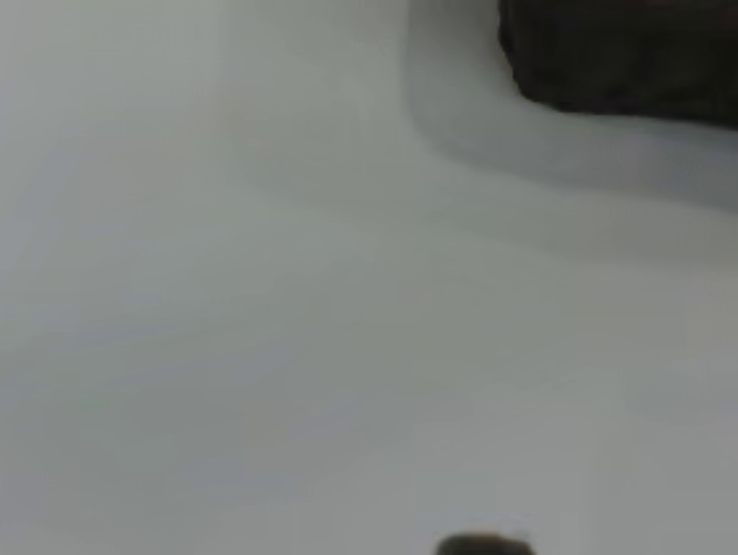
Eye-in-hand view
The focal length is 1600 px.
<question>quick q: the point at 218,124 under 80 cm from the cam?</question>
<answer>yes</answer>
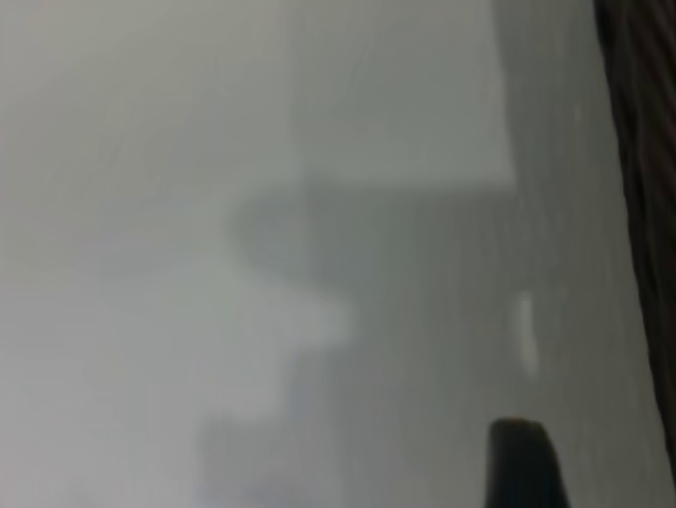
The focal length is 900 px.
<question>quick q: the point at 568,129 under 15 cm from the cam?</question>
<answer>no</answer>
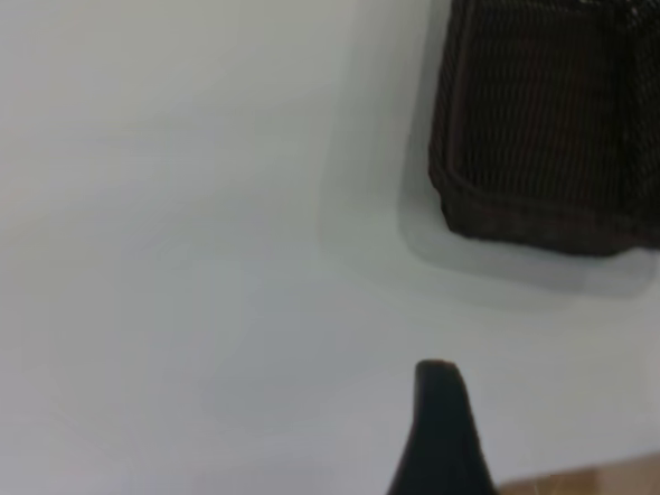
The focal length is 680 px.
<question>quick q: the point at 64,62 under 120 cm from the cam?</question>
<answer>yes</answer>
